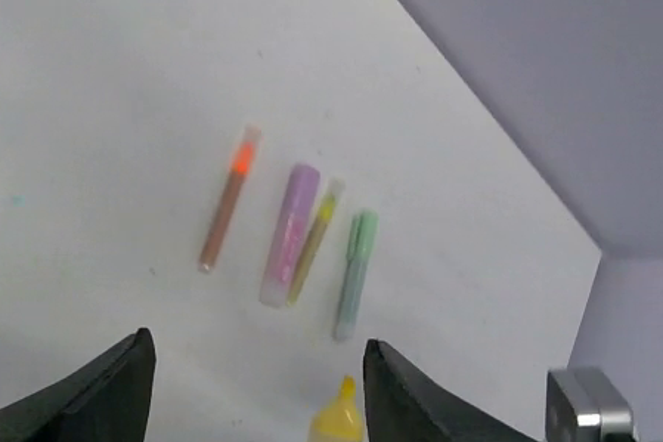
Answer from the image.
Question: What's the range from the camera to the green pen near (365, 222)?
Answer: 52.4 cm

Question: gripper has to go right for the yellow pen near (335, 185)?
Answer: yes

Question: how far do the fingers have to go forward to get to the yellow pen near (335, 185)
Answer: 31.5 cm

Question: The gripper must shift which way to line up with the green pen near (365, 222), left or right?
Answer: right

